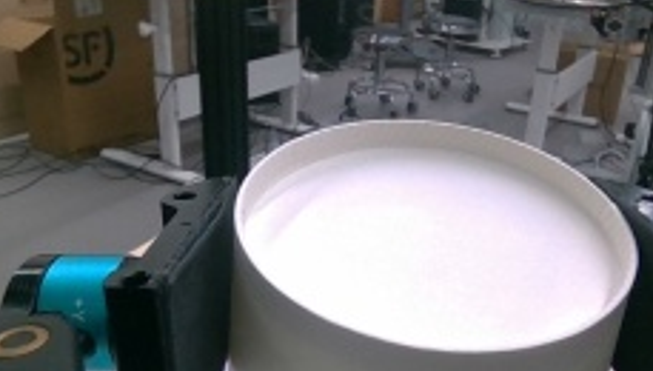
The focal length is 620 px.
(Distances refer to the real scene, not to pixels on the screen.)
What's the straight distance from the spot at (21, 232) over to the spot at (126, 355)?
206.2 cm
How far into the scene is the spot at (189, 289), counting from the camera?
7.6 cm
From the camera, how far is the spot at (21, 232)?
192.3 cm
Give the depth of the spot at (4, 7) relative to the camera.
253.2 cm
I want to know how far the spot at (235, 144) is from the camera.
146.4 cm
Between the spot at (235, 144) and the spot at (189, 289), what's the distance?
140.5 cm
